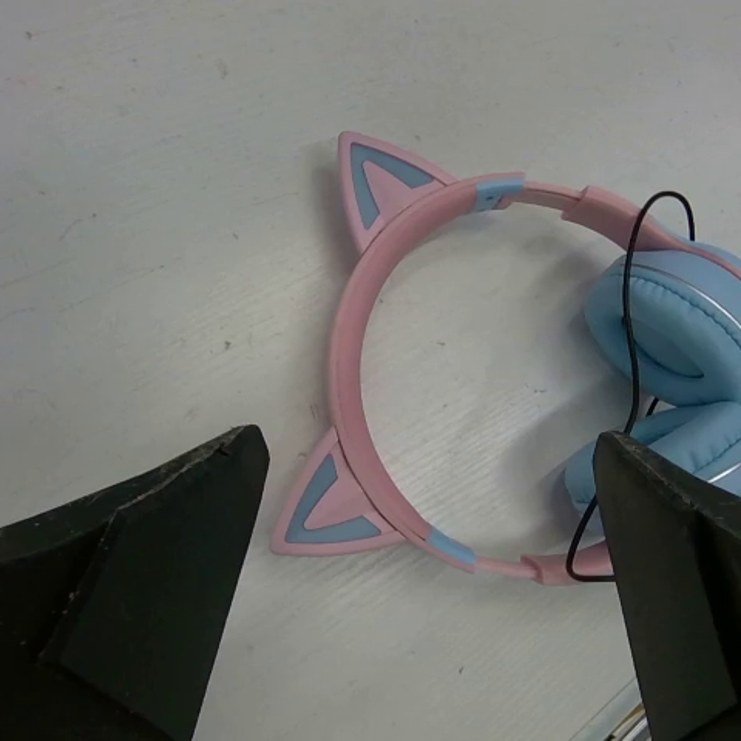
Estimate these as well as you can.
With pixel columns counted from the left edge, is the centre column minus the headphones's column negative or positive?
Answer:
negative
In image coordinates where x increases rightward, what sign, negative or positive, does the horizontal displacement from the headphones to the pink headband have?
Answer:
negative
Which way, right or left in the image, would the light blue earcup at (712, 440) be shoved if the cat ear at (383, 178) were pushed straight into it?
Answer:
right
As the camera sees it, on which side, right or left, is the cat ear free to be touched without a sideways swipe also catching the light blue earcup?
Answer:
left
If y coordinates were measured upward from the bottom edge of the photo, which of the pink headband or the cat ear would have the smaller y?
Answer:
the pink headband
